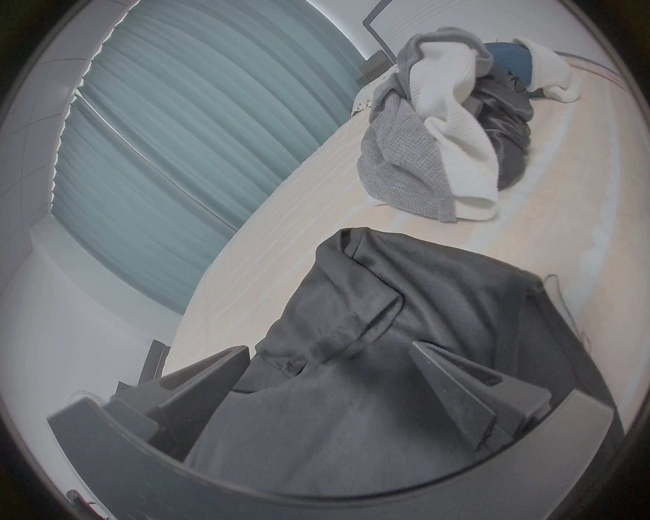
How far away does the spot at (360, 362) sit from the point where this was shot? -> Judging by eye, the spot at (360, 362) is 10.6 cm from the camera.
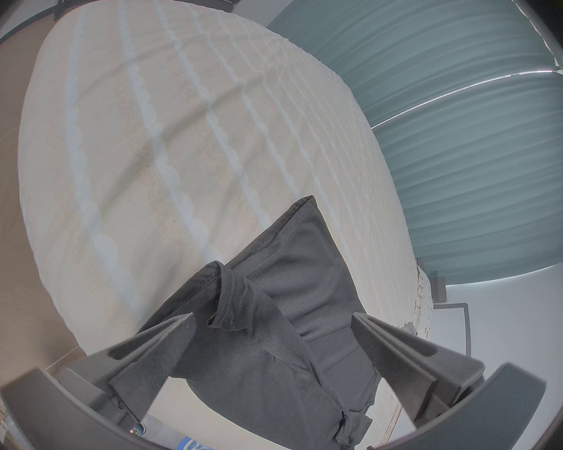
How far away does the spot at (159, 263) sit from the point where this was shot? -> Judging by eye, the spot at (159, 263) is 11.7 cm from the camera.
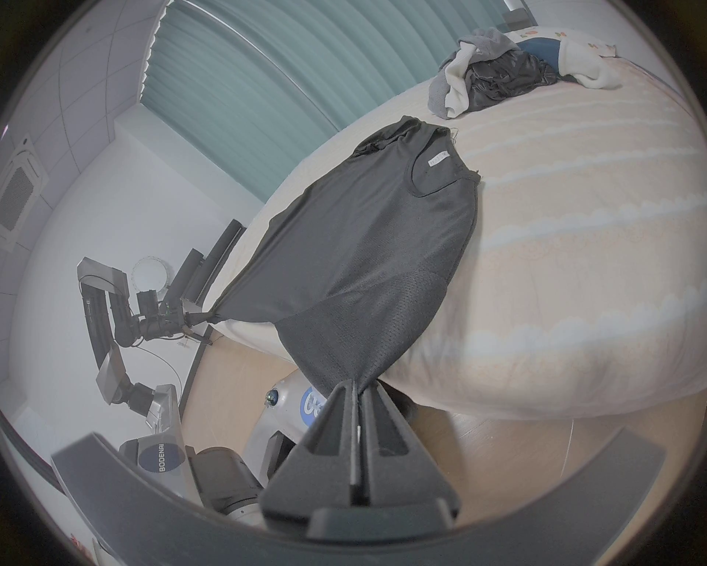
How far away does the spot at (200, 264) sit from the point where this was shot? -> Judging by eye, the spot at (200, 264) is 196.9 cm from the camera.
